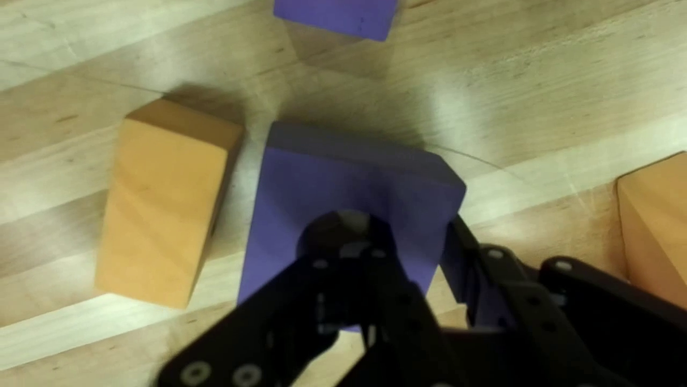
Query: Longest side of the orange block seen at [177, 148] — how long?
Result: Approximately 8.3 centimetres.
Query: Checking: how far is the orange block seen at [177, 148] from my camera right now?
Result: I'd say 14.2 centimetres.
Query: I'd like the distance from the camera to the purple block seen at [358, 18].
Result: The camera is 12.8 centimetres from the purple block seen at [358, 18].
